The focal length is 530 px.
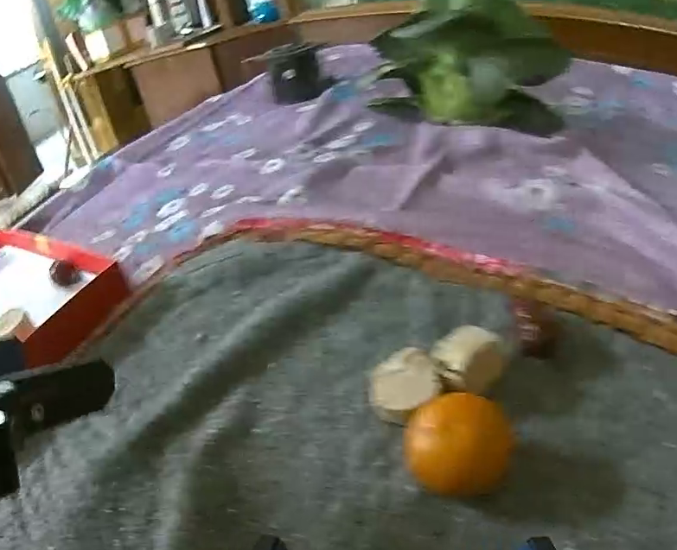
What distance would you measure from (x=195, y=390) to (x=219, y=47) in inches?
59.66

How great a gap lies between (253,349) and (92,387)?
0.289 feet

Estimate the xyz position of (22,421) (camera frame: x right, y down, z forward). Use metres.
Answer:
(-0.092, 0.036, 0.131)

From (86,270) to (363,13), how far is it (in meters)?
1.241

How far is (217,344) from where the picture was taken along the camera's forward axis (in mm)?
249

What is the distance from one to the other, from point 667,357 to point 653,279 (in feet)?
0.184

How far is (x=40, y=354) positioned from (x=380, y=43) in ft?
1.136

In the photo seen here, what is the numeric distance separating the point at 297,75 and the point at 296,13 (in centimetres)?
108.9

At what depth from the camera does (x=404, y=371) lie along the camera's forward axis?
0.194 metres

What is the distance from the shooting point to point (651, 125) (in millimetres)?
400

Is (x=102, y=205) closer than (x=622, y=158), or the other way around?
(x=622, y=158)

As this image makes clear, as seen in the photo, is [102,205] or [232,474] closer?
[232,474]

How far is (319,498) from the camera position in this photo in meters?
0.172

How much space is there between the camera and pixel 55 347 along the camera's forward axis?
269mm

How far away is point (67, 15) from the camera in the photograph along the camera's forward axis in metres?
1.730

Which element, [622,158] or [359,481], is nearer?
[359,481]

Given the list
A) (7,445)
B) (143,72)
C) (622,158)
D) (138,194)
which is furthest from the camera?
(143,72)

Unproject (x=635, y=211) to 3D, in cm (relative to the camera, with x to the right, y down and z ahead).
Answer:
(16.0, -4.4, 26.3)

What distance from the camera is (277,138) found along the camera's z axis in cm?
49.0

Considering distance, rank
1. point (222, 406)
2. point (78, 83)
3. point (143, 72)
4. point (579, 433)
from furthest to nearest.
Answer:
point (78, 83) → point (143, 72) → point (222, 406) → point (579, 433)

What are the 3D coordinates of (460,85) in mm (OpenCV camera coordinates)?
(88, -151, 387)

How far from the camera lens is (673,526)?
0.436 ft

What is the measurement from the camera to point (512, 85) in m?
0.341
